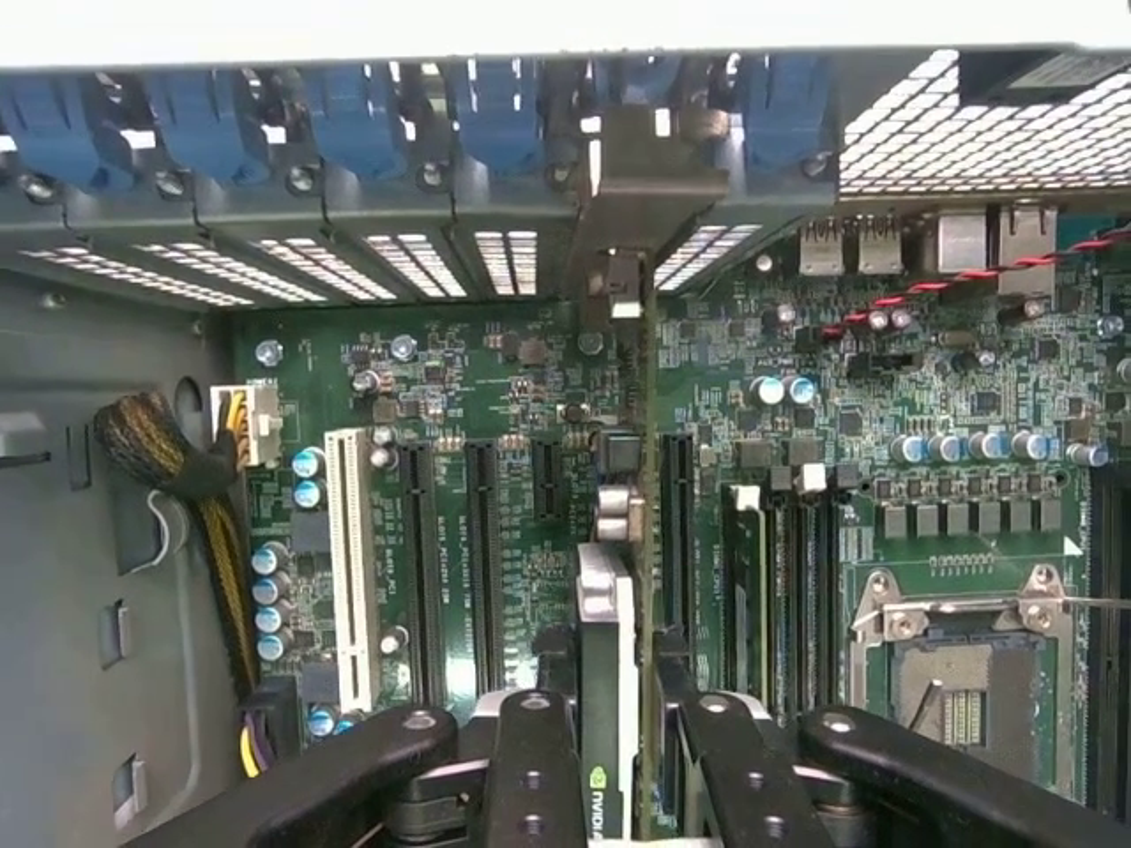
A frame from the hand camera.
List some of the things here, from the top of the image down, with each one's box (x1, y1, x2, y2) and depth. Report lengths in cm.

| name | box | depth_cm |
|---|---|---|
| green motherboard | [235, 261, 1124, 799] | 22.5 |
| black yellow cable bundle | [94, 392, 260, 701] | 14.9 |
| black yellow cable bundle | [239, 714, 276, 777] | 19.2 |

